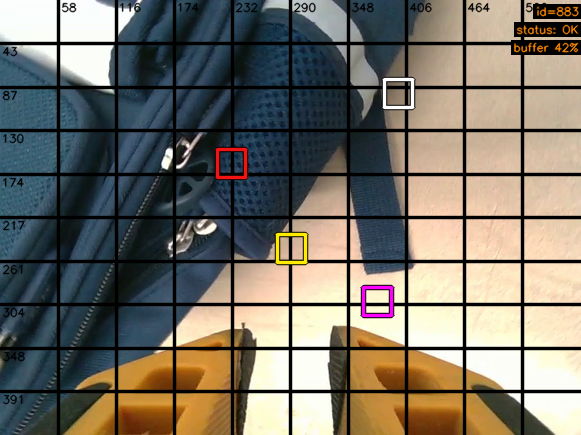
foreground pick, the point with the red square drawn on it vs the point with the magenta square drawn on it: point with the red square drawn on it
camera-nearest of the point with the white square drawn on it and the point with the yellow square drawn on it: point with the white square drawn on it
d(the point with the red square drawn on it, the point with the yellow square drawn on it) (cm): 10.2
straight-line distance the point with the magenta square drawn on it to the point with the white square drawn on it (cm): 10.8
